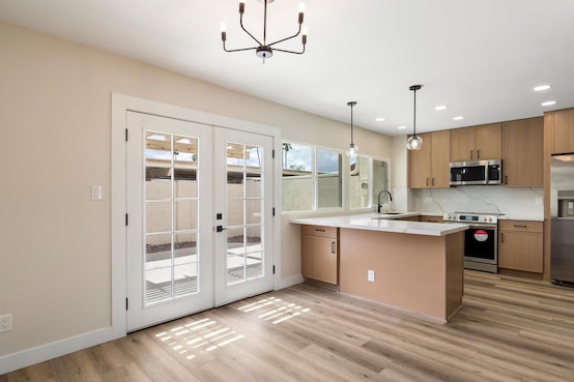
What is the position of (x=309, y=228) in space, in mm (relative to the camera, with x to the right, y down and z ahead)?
(302, 517, 4318)

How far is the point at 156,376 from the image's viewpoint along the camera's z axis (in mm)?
2110

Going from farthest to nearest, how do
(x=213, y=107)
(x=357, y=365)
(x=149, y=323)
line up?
(x=213, y=107) > (x=149, y=323) > (x=357, y=365)

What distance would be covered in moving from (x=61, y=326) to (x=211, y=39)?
8.36 ft

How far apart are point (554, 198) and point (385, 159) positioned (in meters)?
2.65

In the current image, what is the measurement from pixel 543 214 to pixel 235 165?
482 cm

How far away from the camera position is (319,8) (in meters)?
2.12

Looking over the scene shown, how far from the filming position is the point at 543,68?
309cm

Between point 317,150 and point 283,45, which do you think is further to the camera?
point 317,150

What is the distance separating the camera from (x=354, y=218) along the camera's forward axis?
174 inches

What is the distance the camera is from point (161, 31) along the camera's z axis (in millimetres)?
2359

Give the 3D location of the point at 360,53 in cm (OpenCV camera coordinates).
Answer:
(63, -119, 277)

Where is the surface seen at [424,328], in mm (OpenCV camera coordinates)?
(1279, 1290, 2942)

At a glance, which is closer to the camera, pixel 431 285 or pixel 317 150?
pixel 431 285

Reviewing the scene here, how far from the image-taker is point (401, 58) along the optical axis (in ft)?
9.41

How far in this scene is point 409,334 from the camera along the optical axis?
2.81m

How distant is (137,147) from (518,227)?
5.35 meters

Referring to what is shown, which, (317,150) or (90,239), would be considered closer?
(90,239)

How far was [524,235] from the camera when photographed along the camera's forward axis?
15.7 ft

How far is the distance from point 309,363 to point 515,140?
4.92 meters

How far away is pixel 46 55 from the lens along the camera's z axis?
2.36 metres

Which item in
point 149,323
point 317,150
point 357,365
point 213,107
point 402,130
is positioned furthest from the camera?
point 402,130

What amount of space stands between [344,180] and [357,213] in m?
0.69
